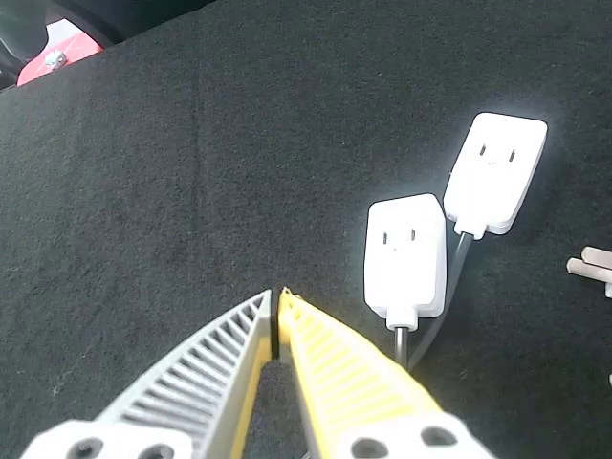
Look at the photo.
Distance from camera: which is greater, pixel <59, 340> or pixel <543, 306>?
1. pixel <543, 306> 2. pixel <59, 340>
2
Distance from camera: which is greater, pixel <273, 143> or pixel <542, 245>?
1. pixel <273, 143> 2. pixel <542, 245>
1
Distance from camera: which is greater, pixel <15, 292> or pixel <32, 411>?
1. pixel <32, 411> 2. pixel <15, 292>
2
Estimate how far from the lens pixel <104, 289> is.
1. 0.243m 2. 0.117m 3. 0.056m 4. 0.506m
1
